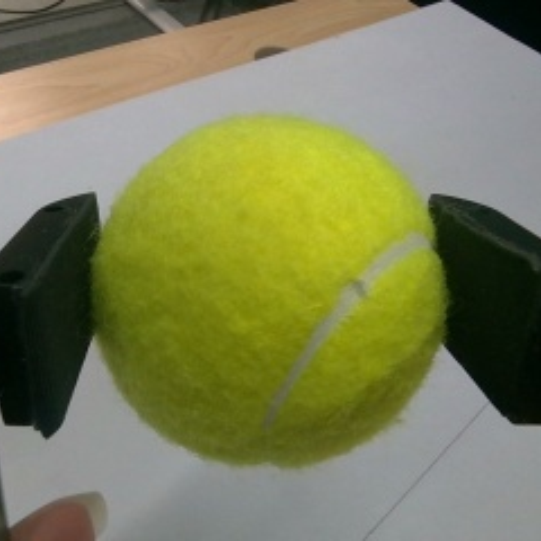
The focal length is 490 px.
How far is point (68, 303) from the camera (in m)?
0.09
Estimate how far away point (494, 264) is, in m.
0.09
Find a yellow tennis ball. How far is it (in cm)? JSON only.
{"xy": [264, 289], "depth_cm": 7.8}
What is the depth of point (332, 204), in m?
0.08
